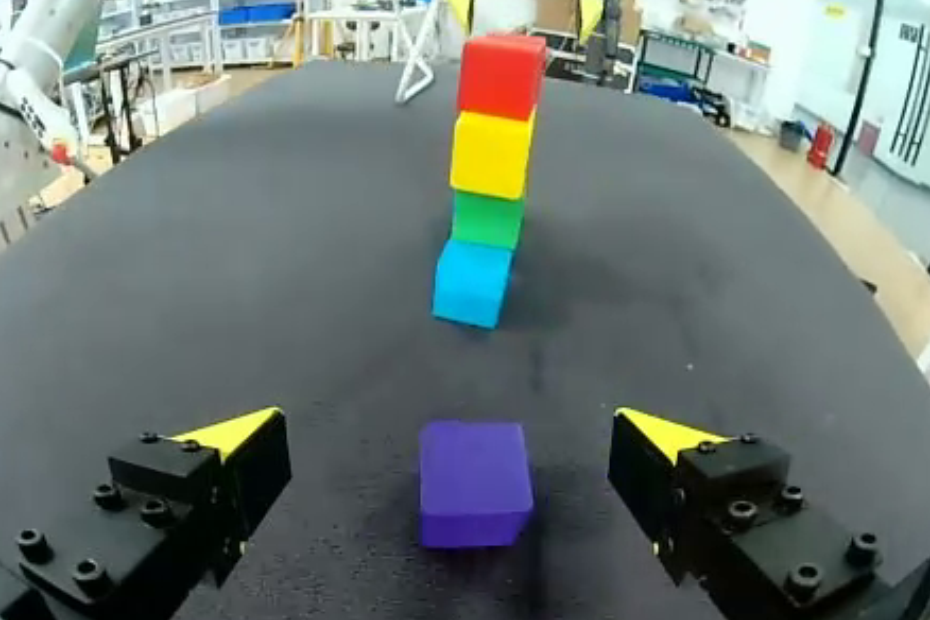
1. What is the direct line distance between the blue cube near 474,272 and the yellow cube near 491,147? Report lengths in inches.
About 2.1in apart.
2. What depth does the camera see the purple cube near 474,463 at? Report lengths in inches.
Depth: 4.5in.
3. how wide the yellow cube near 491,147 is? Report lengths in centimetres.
I'd say 3.1cm.
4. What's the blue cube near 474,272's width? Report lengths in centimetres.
The blue cube near 474,272: about 3.1cm.
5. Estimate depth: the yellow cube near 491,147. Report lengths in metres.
0.174m from the camera.
